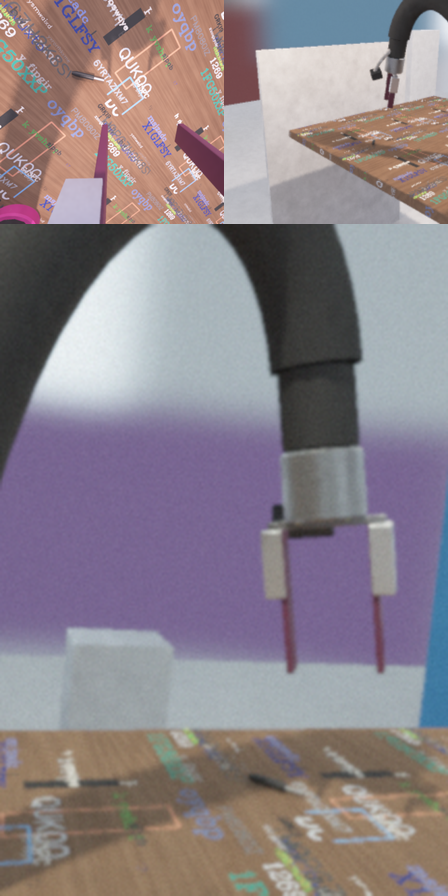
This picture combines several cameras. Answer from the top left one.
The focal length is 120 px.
[request] aim check on the plug located at (85, 76), tolerance 40 millimetres
True or false?
[reply] False.
[request] After going 60 millimetres forward, am I still short of the plug located at (85, 76)? True or false?
[reply] True.
